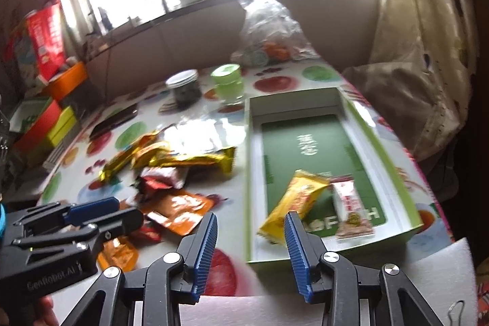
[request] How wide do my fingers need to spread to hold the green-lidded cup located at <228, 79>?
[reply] roughly 5.4 centimetres
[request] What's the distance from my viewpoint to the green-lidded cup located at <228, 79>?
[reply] roughly 35.3 centimetres
